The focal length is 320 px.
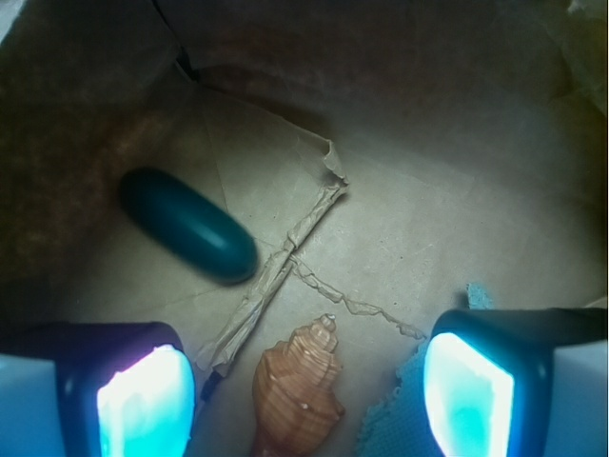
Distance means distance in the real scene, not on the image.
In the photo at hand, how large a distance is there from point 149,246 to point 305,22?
0.112m

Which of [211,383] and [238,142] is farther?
[238,142]

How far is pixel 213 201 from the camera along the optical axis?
0.462 ft

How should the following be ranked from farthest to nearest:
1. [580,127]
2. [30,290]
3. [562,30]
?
1. [30,290]
2. [580,127]
3. [562,30]

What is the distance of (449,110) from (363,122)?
0.116 ft

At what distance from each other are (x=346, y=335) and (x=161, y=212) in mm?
90

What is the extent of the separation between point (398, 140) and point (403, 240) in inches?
1.74

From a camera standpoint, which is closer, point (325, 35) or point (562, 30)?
point (562, 30)

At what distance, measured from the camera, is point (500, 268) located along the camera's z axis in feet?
0.402

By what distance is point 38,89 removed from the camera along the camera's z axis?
101mm

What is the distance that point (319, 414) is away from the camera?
9.7cm

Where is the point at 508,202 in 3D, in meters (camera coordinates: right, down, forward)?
(0.092, -0.013, 0.127)

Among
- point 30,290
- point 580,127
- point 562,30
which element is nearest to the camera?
point 562,30

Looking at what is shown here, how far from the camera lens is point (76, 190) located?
0.138m

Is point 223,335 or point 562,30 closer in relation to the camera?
point 562,30

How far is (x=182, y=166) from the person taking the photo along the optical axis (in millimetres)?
147

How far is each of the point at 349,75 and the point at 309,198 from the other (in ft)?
0.182

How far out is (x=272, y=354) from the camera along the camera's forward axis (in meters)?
0.107

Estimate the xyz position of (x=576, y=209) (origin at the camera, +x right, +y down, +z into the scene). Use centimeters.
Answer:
(11.8, -1.0, 11.9)

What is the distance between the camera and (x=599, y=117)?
9.1 cm

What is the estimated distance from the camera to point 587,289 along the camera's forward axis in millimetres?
114

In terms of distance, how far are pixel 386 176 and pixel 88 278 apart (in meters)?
0.140

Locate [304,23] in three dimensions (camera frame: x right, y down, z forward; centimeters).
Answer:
(0.6, -8.1, 11.7)
